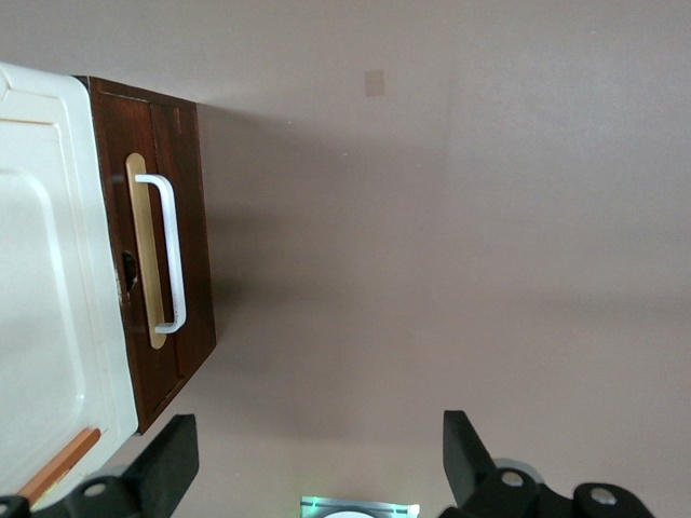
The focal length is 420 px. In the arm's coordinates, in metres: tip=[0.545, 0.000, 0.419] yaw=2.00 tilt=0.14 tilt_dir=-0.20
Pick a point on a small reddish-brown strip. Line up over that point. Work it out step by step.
Small reddish-brown strip: pixel (61, 466)
Where the gripper would land: (362, 220)
Gap right in the picture ≈ -0.218 m
Gap up in the picture ≈ -0.139 m
Picture right, in the arm's axes = (cos(yaw), sin(yaw)) = (cos(2.00), sin(2.00)) = (-0.416, 0.909)
Picture up, in the arm's axes = (-sin(yaw), cos(yaw)) = (-0.909, -0.416)
Move = gap right × picture right + gap up × picture up = -0.218 × (-0.416, 0.909) + (-0.139) × (-0.909, -0.416) = (0.217, -0.140) m
Target = tip + move = (0.545, 0.000) + (0.217, -0.140) = (0.762, -0.140) m
Distance to move = √(0.217² + (-0.140)²) = 0.258 m
Lined up before the move (within 0.02 m)? 0.258 ≥ 0.02, so no
